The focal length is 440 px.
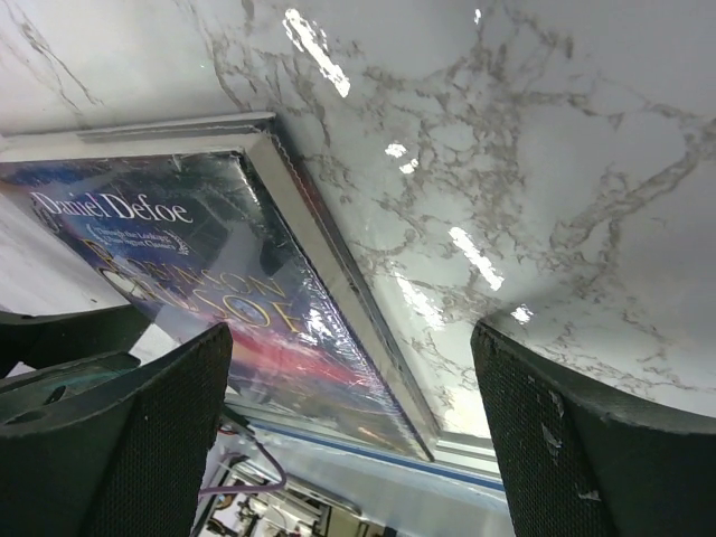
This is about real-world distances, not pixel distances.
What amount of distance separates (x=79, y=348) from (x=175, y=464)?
237mm

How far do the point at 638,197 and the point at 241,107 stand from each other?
93mm

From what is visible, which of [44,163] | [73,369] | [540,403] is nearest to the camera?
[540,403]

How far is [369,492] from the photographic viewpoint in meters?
0.564

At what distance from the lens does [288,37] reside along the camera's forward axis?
90mm

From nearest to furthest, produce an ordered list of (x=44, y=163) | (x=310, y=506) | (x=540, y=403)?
1. (x=540, y=403)
2. (x=44, y=163)
3. (x=310, y=506)

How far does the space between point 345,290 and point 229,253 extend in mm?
39

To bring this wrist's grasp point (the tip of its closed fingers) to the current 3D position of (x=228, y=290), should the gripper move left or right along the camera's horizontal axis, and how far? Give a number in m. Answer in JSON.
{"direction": "left", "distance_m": 0.045}

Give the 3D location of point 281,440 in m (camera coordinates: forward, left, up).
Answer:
(0.512, 0.087, -0.201)

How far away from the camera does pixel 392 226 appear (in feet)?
0.409

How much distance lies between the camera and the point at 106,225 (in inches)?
6.22

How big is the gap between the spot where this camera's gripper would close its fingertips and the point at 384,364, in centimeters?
3.8

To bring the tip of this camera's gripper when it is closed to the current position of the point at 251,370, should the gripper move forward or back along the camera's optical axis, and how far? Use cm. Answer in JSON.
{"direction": "forward", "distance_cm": 9.0}

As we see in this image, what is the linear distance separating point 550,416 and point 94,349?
0.983ft

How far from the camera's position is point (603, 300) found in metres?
0.112

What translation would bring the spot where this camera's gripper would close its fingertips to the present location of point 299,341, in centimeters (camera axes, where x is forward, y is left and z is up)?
(2.7, 2.1, -0.8)

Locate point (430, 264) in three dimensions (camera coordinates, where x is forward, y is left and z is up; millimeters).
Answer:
(131, -22, 1)

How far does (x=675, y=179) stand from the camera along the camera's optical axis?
8.0 cm

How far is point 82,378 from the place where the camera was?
8.54 inches

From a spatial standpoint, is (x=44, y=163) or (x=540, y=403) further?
(x=44, y=163)

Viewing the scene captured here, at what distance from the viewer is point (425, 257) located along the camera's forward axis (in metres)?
0.130

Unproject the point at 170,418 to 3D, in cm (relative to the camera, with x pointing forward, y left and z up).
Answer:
(9.9, 4.2, -3.4)

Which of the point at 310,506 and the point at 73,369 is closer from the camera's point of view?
the point at 73,369

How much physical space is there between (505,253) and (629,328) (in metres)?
0.040

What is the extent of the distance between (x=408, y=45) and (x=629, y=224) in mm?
58

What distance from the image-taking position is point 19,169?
153 millimetres
